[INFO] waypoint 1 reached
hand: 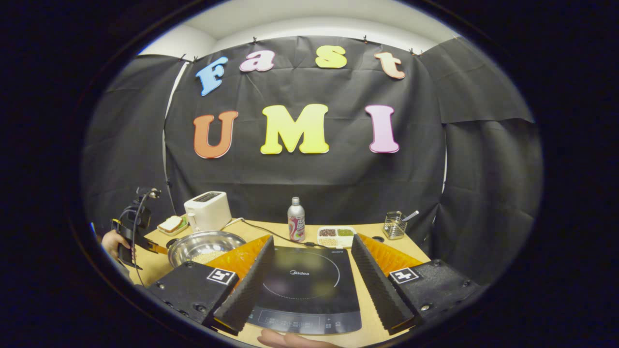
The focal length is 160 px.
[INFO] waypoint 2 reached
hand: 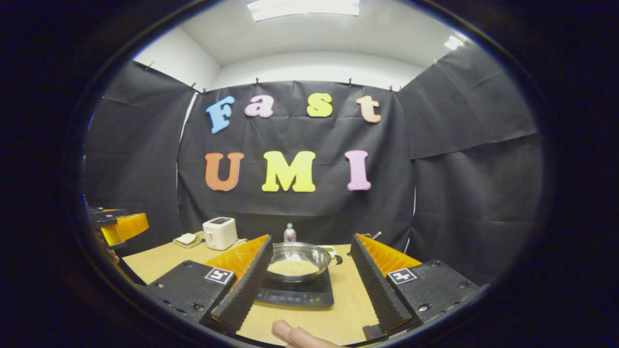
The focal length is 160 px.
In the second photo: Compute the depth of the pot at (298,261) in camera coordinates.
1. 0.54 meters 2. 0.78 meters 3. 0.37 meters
1. 0.54 meters
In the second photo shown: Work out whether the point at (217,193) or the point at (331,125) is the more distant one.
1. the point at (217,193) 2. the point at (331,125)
2. the point at (331,125)
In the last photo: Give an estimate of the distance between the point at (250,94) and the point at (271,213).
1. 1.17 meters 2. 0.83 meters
1. 1.17 meters
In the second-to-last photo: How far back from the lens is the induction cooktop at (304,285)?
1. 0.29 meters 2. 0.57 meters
1. 0.29 meters
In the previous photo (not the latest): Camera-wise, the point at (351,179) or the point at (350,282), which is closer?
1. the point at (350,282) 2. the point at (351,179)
1. the point at (350,282)
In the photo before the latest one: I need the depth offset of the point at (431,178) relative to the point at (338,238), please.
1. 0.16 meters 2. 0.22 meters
1. 0.16 meters
